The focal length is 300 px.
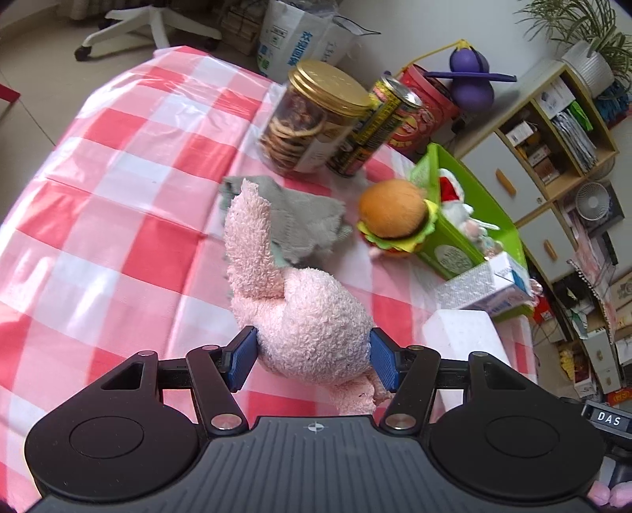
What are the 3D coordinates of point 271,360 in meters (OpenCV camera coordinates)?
(-0.021, 0.044, 0.134)

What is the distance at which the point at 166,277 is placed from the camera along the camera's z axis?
0.650ft

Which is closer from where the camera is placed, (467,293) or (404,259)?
(467,293)

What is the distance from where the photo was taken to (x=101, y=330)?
157 mm

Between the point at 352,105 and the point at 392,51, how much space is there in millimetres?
1134

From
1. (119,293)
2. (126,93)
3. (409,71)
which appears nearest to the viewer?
(119,293)

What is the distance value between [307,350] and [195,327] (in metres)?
0.105

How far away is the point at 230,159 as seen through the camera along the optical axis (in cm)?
27.8

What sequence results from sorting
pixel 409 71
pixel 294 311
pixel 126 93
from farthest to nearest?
pixel 409 71, pixel 126 93, pixel 294 311

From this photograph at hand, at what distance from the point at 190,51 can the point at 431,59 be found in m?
0.985

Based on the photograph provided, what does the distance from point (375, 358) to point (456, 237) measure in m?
0.237

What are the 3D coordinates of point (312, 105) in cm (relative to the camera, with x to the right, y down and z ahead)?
(-0.3, -14.3, 23.6)

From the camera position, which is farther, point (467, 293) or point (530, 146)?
point (530, 146)

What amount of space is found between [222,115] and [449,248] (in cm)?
31.1

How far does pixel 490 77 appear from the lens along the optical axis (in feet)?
2.284

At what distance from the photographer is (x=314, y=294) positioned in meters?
0.134

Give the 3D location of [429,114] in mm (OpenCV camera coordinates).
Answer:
(425, -567, 939)

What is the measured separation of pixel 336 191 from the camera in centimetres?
33.5

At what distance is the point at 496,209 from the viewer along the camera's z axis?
464mm

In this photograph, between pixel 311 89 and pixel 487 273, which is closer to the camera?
pixel 311 89

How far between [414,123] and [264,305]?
1.083 m

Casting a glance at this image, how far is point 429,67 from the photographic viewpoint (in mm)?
924

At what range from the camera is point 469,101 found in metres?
0.833
